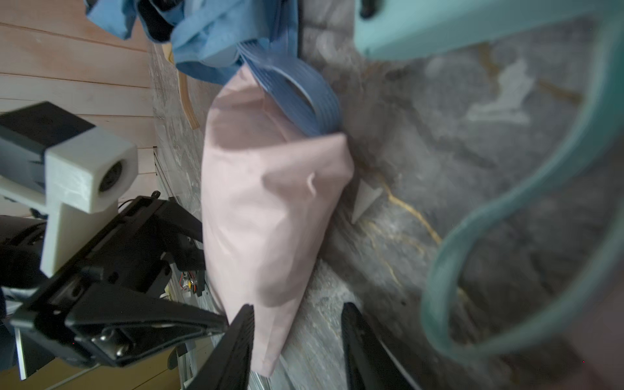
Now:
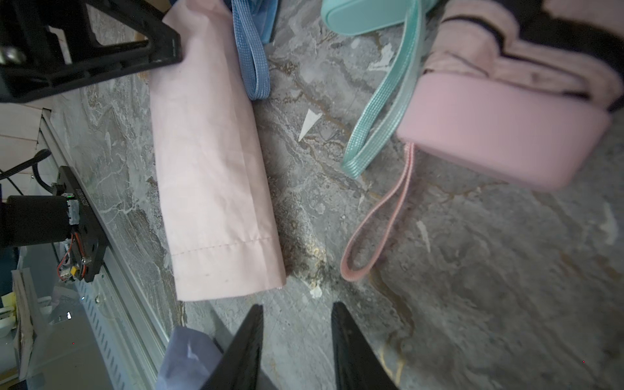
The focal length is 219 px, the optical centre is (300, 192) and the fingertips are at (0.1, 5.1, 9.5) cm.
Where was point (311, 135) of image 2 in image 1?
[370, 219]
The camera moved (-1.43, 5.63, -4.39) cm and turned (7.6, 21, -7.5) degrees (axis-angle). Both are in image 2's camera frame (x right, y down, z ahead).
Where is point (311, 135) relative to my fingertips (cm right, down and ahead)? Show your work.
Same point in image 1: (370, 219)
Lens distortion: small
Without the rotation = (370, 219) rotated by (-7.6, -21, 7.5) degrees = (282, 251)
Shift in y = 251 − 135 = 116 px
Pixels from centre = 251 − 192 = 59 px
Depth = (focal length × move down − pixels from centre × move ahead) ÷ shift = (219 × 5.63 − 59 × (-4.39)) ÷ 116 = (1232.97 − (-259.01)) ÷ 116 = 1491.98 ÷ 116 = 12.9 cm
Right of the camera ≈ 0.7 cm
Down from the camera ≈ -3.1 cm
Offset = (right, down, depth) − fingertips = (0.7, -3.1, 12.9) − (0.1, 5.1, 9.5) = (0.6, -8.2, 3.4) cm
Is that point where the fingertips would close? no
